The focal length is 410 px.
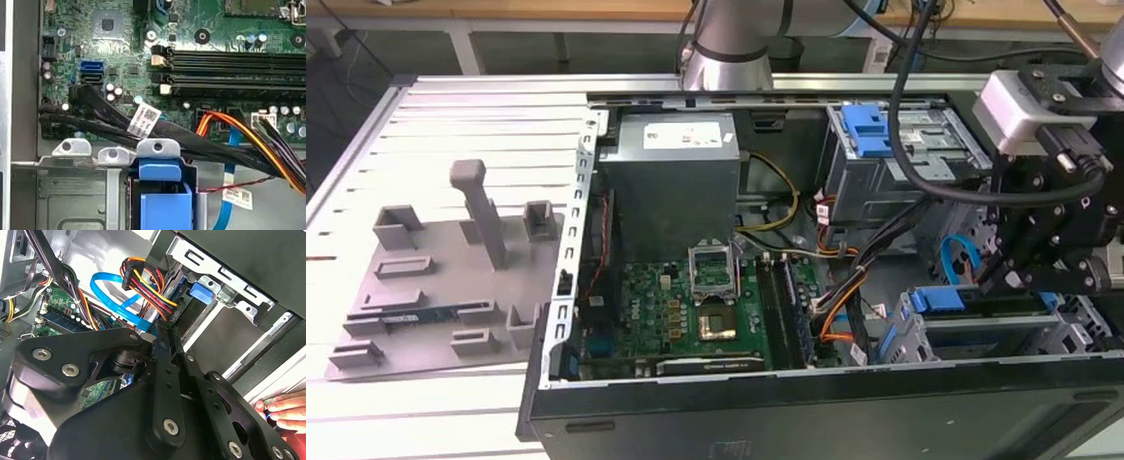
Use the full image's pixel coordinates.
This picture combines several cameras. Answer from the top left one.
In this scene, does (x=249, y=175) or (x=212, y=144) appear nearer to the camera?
(x=212, y=144)

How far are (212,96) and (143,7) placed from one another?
80mm

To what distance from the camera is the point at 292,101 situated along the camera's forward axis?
1.025 feet

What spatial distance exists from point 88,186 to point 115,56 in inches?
3.95

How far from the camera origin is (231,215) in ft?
1.054

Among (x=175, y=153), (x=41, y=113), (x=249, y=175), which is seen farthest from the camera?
(x=41, y=113)

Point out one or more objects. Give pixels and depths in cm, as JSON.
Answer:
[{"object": "disk", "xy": [165, 222], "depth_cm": 16.0}]

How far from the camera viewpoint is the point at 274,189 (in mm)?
326

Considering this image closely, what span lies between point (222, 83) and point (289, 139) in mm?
68

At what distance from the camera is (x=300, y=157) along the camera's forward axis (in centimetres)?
31.9

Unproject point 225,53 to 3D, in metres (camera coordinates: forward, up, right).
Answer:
(0.312, 0.045, 0.055)

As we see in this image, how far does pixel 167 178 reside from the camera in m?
0.159

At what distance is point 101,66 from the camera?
30.6 centimetres

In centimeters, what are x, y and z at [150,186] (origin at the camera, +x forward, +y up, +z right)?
(16.3, -2.9, -0.1)

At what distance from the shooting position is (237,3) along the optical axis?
325 millimetres

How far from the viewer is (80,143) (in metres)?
0.161

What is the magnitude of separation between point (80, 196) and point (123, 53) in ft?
0.372

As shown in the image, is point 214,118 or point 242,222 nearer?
point 214,118
